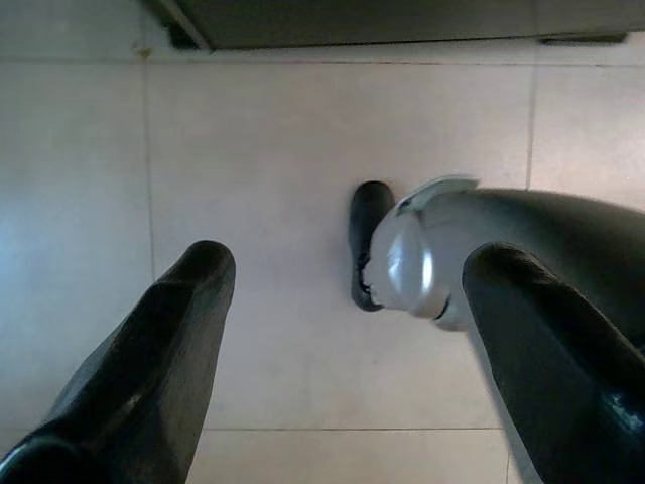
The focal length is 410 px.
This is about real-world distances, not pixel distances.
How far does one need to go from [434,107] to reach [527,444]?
56.9 centimetres

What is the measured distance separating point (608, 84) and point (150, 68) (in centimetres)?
66.1

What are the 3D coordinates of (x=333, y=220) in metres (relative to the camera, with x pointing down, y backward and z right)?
(-0.031, -0.611, 0.010)

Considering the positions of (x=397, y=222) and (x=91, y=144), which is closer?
(x=397, y=222)

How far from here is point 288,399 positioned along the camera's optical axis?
65.1 cm

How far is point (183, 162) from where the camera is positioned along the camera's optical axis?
23.59 inches

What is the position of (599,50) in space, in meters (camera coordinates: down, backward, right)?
(-0.270, -0.578, 0.387)

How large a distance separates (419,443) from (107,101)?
27.81 inches

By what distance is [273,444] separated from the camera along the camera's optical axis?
66.1 centimetres

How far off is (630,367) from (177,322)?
0.069 metres

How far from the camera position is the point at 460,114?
1.933ft

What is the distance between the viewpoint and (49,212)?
61.0cm

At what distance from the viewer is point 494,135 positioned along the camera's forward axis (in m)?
0.595

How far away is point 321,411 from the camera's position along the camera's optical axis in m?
0.653

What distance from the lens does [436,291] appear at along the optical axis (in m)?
0.250

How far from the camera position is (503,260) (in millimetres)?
92

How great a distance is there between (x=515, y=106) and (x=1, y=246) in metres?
0.792

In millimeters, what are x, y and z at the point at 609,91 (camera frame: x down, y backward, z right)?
(-219, -596, 413)

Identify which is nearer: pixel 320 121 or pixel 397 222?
pixel 397 222
